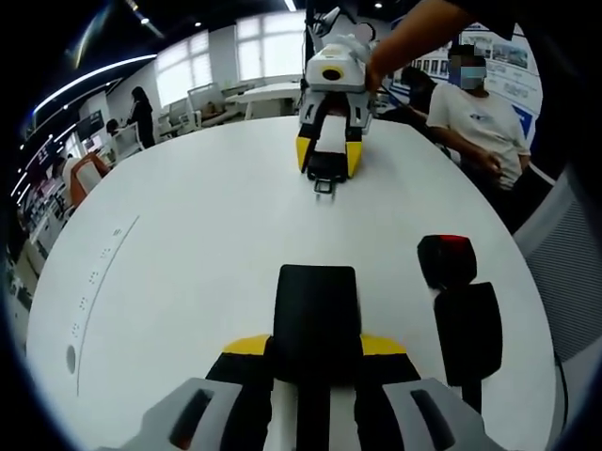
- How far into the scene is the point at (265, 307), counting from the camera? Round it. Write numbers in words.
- Fourteen centimetres
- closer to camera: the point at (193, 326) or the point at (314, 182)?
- The point at (193, 326)
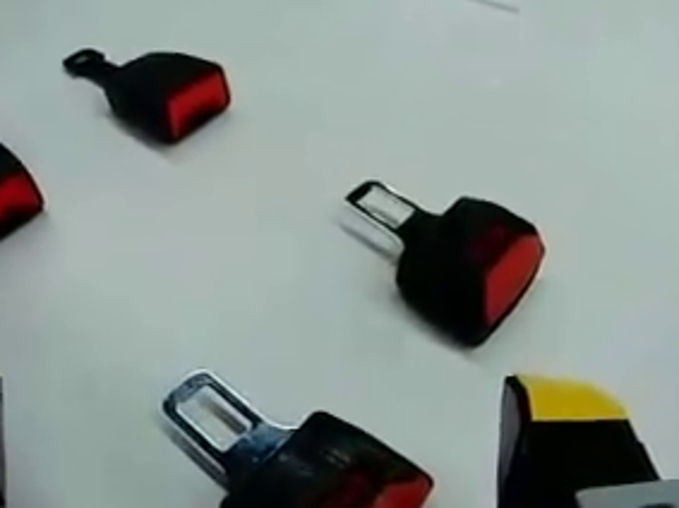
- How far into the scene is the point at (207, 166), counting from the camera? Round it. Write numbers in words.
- Twenty-six centimetres
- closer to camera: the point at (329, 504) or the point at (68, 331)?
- The point at (329, 504)
